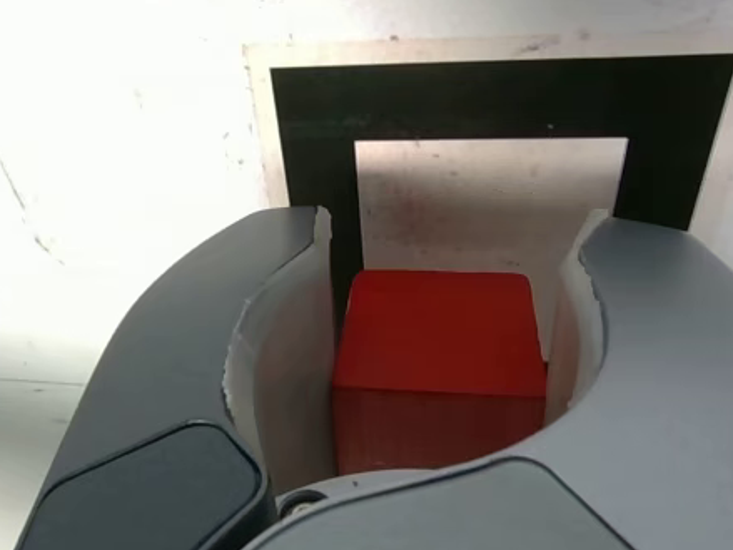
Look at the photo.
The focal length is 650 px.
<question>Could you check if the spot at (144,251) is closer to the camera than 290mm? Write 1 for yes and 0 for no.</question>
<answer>1</answer>
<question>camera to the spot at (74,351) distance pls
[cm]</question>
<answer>~21.3cm</answer>
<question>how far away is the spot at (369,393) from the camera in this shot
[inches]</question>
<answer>~4.7in</answer>
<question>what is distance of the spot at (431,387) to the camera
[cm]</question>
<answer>~11.8cm</answer>
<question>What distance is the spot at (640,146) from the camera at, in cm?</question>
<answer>~14.9cm</answer>
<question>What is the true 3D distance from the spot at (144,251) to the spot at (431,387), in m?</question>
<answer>~0.103m</answer>
